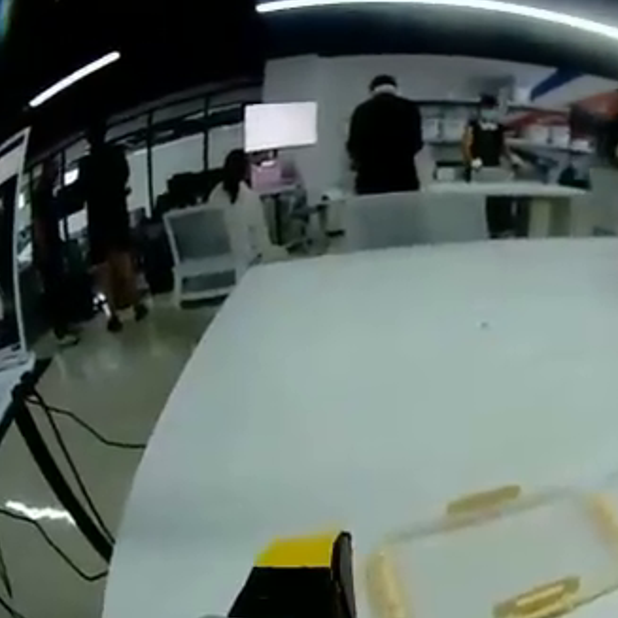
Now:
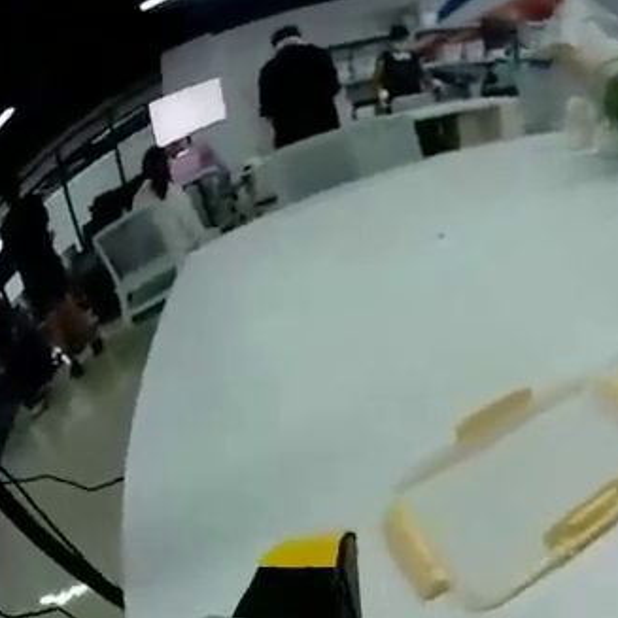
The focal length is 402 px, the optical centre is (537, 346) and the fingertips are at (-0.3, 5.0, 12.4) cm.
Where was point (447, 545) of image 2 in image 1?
[413, 594]
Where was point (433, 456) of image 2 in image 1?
[420, 523]
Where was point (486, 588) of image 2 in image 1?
out of view
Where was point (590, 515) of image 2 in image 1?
[537, 602]
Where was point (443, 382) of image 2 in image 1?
[448, 462]
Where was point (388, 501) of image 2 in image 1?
[373, 547]
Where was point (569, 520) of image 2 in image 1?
[517, 601]
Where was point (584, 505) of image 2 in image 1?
[533, 592]
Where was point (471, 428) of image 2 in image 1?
[460, 507]
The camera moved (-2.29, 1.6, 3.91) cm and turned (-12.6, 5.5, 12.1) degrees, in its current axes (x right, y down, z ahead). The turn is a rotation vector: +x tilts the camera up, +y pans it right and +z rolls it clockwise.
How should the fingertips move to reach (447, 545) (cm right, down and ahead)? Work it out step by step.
Match in image 1: (413, 594)
Lens distortion: too large to triangulate
Depth ≈ 21.9 cm
Right of the camera ≈ -5.5 cm
Down from the camera ≈ 12.1 cm
Offset = (right, down, depth) - fingertips = (-5.5, 12.1, 21.9) - (-0.3, 5.0, 12.4) = (-5.2, 7.1, 9.5) cm
If I closed now, would that point be between the fingertips? no
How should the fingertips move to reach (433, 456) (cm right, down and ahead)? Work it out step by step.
Match in image 1: (420, 523)
Lens distortion: too large to triangulate
Depth ≈ 27.1 cm
Right of the camera ≈ -7.3 cm
Down from the camera ≈ 7.8 cm
Offset = (right, down, depth) - fingertips = (-7.3, 7.8, 27.1) - (-0.3, 5.0, 12.4) = (-7.0, 2.8, 14.7) cm
If I closed now, would that point be between the fingertips? no
